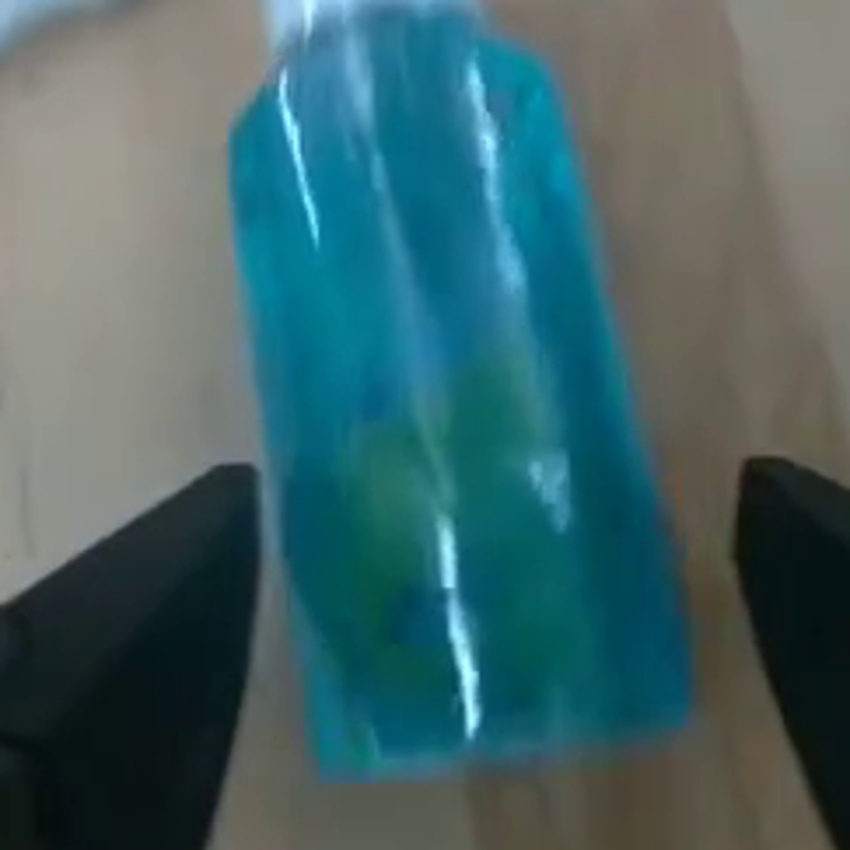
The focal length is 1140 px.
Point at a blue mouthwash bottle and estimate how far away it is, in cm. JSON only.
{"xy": [456, 452], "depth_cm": 9.5}
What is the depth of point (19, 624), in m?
0.071
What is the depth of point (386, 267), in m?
0.099
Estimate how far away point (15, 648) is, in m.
0.068
